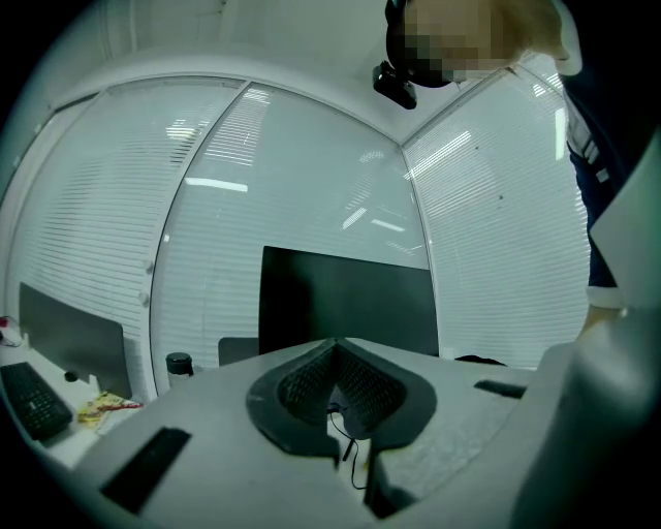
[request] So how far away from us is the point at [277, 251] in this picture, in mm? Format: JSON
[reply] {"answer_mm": 317}
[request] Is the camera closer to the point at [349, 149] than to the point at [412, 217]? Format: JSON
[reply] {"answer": true}
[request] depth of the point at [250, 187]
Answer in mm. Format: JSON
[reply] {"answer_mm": 505}
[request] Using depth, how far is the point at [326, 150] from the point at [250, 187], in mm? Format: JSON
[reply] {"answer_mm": 469}
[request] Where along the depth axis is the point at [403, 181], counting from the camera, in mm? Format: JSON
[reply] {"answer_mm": 987}
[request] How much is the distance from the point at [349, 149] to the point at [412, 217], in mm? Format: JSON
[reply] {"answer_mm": 578}
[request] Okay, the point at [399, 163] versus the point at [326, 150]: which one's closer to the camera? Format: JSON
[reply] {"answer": "point at [326, 150]"}
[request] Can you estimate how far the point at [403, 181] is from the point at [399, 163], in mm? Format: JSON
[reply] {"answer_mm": 190}
